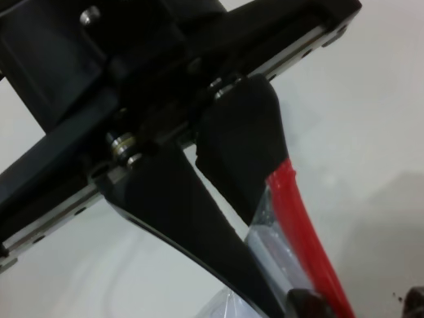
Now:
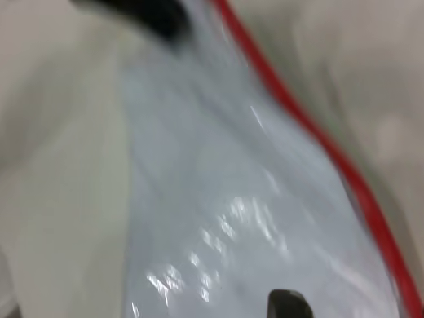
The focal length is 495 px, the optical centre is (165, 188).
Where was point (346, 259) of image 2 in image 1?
out of view
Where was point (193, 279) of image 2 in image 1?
out of view
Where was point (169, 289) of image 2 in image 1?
out of view
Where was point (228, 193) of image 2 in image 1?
out of view
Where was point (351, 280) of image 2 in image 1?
out of view
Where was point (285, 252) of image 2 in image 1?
out of view
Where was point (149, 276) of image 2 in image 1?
out of view
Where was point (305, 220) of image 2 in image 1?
out of view
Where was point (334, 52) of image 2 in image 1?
out of view
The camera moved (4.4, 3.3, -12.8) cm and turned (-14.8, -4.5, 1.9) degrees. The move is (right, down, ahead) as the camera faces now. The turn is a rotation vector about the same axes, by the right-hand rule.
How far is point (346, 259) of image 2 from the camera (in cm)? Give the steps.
Same point in image 1: out of view, so can't triangulate
Depth ≈ 30.3 cm
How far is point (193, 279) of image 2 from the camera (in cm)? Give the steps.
Same point in image 1: out of view, so can't triangulate
Depth ≈ 37.0 cm
